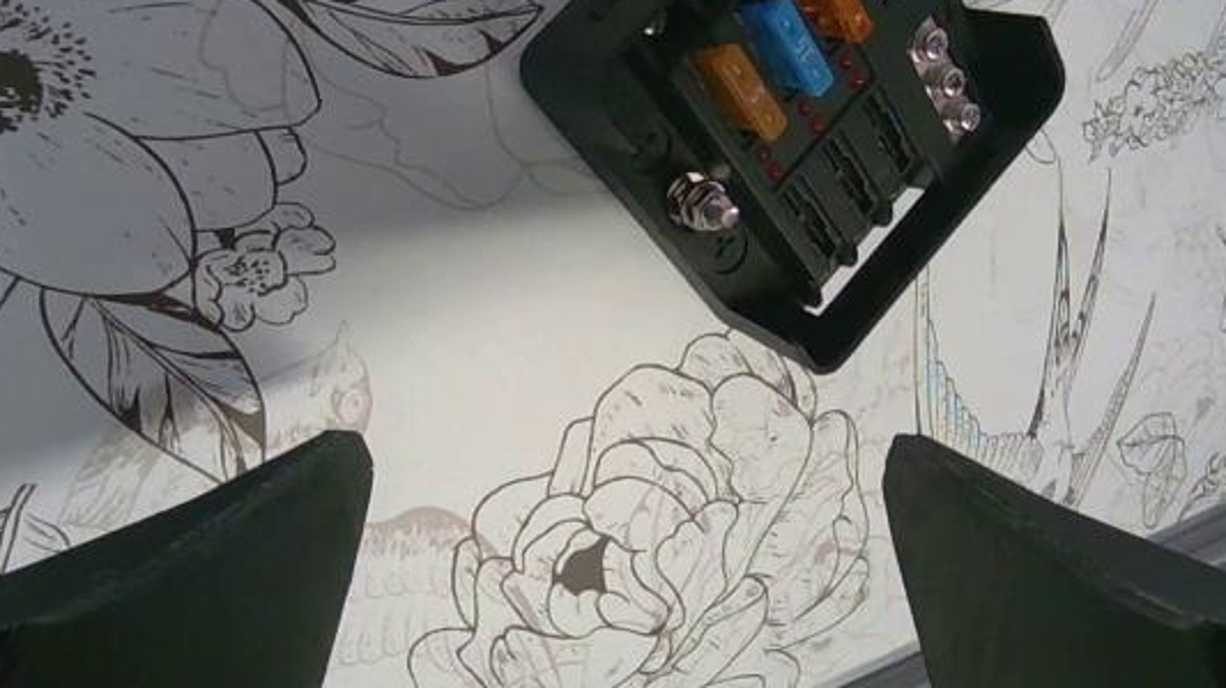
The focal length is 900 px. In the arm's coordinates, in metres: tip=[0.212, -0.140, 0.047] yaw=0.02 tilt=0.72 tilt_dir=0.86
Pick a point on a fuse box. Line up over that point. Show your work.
Fuse box: at (801, 63)
Spot straight below the gripper: (492, 362)
Gap right in the picture ≈ 0.047 m
Gap up in the picture ≈ 0.060 m
Picture right, in the arm's axes = (cos(yaw), sin(yaw)) = (cos(0.02), sin(0.02)) = (1.000, 0.020)
Picture up, in the arm's axes = (-sin(yaw), cos(yaw)) = (-0.020, 1.000)
Move = gap right · picture right + gap up · picture up = 0.047 · (1.000, 0.020) + 0.060 · (-0.020, 1.000) = (0.046, 0.061) m
Target = tip + move = (0.212, -0.140) + (0.046, 0.061) = (0.258, -0.079) m
Distance to move = √(0.046² + 0.061²) = 0.076 m
Lined up already (within 0.02 m)? 0.076 ≥ 0.02, so no
